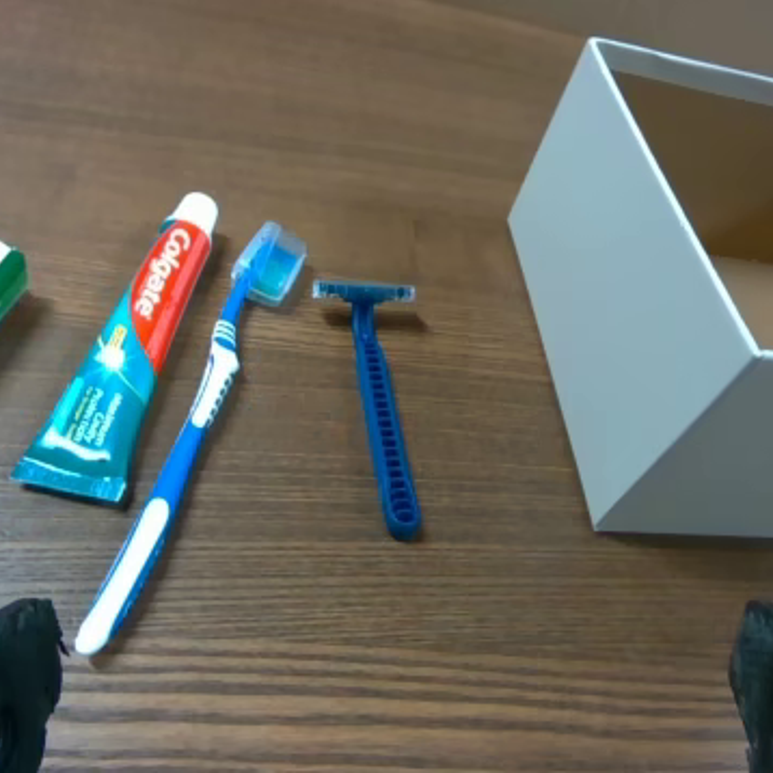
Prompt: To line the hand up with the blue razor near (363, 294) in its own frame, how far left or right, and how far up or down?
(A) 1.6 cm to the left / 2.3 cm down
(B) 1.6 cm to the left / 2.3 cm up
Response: A

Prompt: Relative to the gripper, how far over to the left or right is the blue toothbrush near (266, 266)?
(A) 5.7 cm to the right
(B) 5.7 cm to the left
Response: B

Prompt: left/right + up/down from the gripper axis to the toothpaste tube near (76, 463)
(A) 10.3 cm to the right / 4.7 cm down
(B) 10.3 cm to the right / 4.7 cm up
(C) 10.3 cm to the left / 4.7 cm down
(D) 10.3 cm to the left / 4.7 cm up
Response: C

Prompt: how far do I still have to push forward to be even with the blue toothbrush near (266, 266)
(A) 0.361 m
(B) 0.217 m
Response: B

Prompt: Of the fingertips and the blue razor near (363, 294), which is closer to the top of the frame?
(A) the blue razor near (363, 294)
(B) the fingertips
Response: A

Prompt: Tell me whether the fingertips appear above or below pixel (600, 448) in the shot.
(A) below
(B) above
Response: A

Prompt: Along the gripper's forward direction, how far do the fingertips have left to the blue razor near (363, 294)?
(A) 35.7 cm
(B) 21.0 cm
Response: B

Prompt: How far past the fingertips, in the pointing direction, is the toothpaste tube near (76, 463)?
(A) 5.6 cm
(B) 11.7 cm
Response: B

